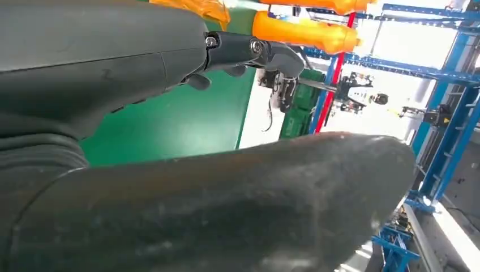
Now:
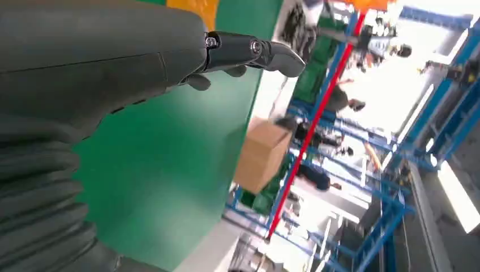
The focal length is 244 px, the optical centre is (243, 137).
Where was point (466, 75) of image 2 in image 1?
[441, 118]
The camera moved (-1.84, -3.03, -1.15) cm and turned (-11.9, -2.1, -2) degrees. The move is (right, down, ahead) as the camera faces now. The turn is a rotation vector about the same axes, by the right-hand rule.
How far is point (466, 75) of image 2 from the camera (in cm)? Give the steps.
Match in image 1: (441, 118)
Lens distortion: small
With the camera's turn undone = (441, 118) rotated by (11.9, 2.1, 2) degrees = (466, 72)
Parallax in y = 72 − 75 = -3 px, too small to triangulate
Depth by eye ≈ 302.1 cm
